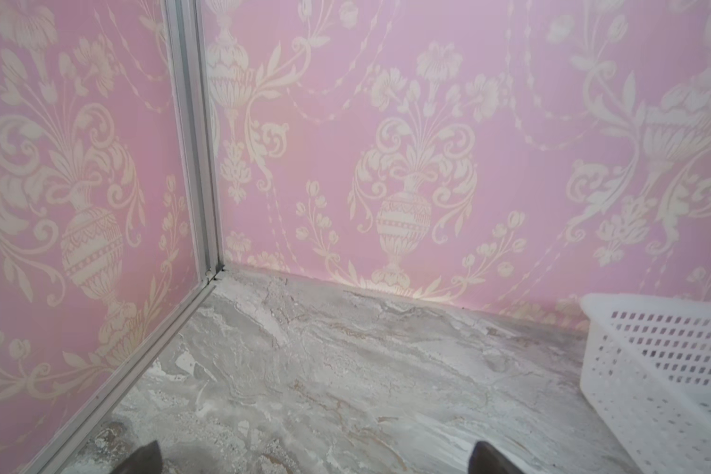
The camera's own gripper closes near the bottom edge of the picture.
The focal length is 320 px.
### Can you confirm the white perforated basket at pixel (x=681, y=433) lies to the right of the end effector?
yep

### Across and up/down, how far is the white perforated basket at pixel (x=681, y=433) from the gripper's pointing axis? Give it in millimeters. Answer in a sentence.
In the tool frame, pointing the fingers straight at the white perforated basket at pixel (x=681, y=433) calls for a shift of 288 mm right and 124 mm down.

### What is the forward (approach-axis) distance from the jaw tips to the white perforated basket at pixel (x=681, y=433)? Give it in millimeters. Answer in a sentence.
The fingertips would draw even with the white perforated basket at pixel (x=681, y=433) after a forward move of 105 mm.

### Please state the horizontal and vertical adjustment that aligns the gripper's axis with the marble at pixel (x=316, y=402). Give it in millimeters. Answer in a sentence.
To line the gripper up with the marble at pixel (x=316, y=402) in its own frame, it should move 5 mm right and 181 mm down.

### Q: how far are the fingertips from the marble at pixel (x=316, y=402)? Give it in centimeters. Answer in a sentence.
Measured from the fingertips, the marble at pixel (x=316, y=402) is 26.3 cm away.

